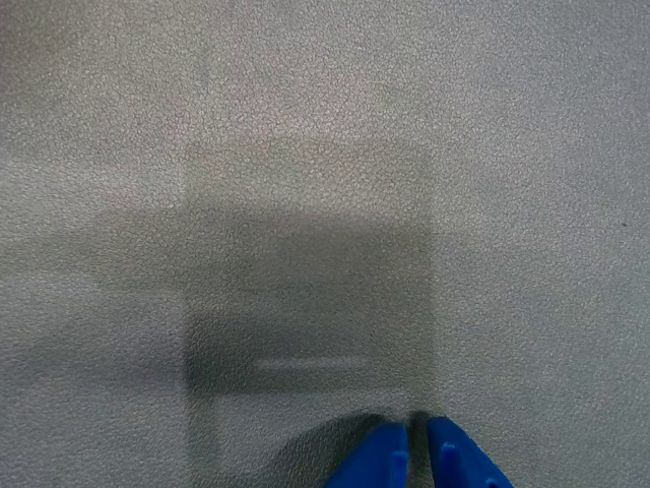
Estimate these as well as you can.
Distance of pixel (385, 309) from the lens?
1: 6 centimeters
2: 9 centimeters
2
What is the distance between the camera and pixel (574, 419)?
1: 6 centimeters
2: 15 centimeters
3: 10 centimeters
3
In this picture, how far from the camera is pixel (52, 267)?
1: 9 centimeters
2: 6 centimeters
1
